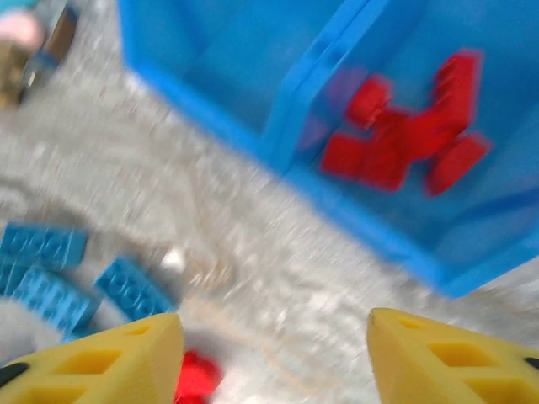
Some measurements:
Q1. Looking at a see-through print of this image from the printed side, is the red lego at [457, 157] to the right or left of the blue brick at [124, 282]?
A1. Right.

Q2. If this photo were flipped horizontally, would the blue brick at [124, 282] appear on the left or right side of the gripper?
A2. Right.

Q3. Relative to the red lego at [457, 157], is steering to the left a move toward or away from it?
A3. Away from.

